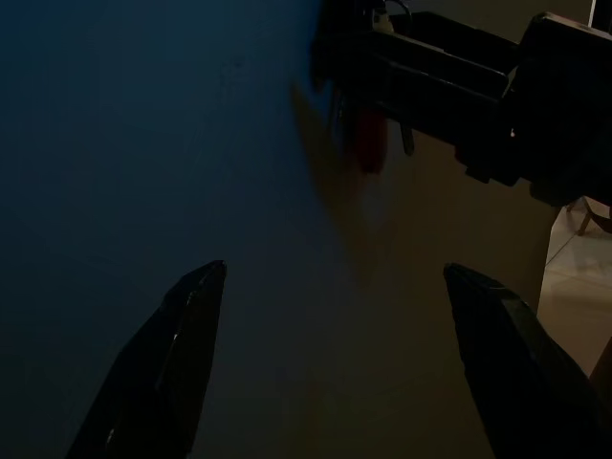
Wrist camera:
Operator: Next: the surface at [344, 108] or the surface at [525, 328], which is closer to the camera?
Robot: surface at [525, 328]
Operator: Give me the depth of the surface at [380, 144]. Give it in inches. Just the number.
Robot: 8.5
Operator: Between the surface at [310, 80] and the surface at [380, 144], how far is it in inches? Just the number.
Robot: 2.4
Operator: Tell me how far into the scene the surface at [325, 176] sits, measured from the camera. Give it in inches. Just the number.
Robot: 7.8
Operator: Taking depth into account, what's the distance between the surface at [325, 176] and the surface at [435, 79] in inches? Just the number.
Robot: 2.9
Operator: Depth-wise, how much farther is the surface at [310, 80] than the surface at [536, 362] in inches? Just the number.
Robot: 4.2
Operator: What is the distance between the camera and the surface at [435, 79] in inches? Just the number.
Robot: 5.6
